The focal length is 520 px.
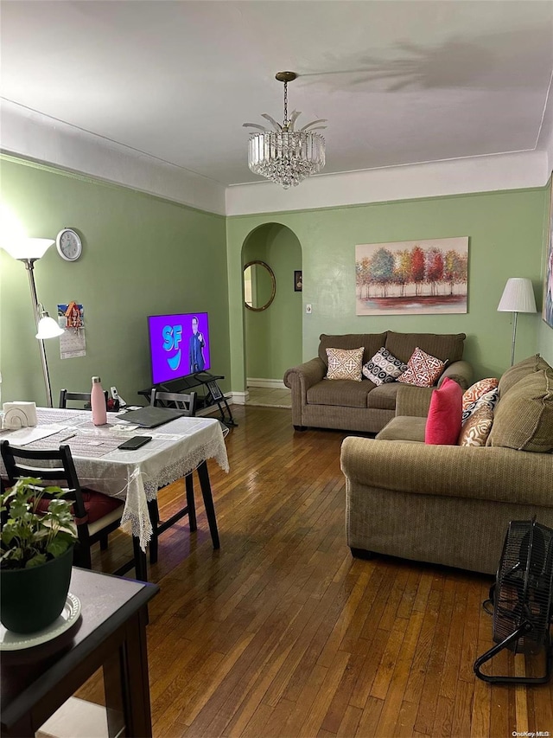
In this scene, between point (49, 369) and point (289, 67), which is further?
point (49, 369)

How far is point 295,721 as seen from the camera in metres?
1.82

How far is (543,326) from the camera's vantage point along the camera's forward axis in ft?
15.2

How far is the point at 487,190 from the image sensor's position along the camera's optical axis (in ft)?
17.5

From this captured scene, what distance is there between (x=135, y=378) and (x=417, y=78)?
3.40m

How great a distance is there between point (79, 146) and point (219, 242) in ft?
7.91

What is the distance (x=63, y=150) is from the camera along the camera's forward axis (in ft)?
13.3

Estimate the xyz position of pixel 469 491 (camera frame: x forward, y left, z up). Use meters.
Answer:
(2.51, -0.93, -0.59)

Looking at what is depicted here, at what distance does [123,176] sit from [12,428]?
109 inches

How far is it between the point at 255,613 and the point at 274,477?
5.92 ft

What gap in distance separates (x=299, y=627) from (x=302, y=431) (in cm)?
328

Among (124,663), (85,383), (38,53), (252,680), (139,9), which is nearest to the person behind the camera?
(124,663)

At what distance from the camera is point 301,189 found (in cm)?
613

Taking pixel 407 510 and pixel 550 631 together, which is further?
pixel 407 510

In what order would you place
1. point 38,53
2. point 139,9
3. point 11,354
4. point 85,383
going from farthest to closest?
point 85,383, point 11,354, point 38,53, point 139,9

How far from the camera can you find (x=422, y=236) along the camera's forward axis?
5.70 meters

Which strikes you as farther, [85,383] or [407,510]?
[85,383]

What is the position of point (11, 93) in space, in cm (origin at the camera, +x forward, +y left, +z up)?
(340, 172, 179)

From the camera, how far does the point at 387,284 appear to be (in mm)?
5887

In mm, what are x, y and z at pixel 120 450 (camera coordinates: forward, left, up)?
(2477, 740, -385)

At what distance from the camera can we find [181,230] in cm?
564

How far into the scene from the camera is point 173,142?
4484 mm

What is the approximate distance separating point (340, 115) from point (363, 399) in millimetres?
2564
